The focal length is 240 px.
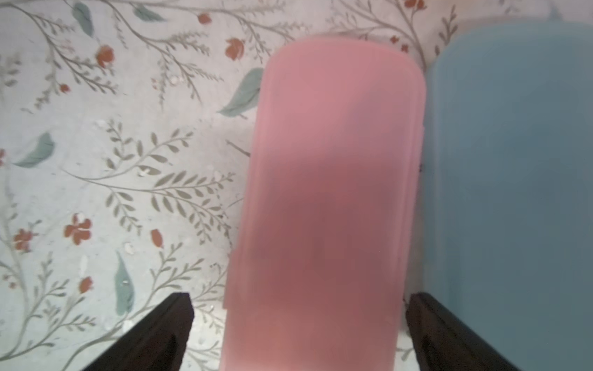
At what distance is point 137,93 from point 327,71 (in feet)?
0.351

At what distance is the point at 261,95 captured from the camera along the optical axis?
12.3 cm

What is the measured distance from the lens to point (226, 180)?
0.413 ft

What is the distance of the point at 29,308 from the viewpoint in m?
0.140

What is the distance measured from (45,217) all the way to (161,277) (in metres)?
0.078

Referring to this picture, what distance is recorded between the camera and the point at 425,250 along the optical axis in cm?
11.4

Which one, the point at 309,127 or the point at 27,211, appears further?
the point at 27,211

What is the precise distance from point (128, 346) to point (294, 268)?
0.070 meters

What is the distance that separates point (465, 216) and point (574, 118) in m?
0.066

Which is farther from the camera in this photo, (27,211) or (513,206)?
(27,211)

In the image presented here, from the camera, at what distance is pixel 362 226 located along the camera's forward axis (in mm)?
115

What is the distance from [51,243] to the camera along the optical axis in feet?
0.453

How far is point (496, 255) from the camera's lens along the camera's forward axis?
0.363ft

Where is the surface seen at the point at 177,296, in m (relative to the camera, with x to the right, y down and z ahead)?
(-0.047, 0.040, 0.096)

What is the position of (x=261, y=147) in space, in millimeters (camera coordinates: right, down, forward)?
(-18, -19, 123)

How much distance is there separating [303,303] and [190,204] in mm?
76

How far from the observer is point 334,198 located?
11.8cm

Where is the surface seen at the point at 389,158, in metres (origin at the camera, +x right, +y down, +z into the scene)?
(0.046, -0.013, 0.114)

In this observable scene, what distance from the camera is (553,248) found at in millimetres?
108

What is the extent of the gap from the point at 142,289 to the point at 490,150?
0.190 metres
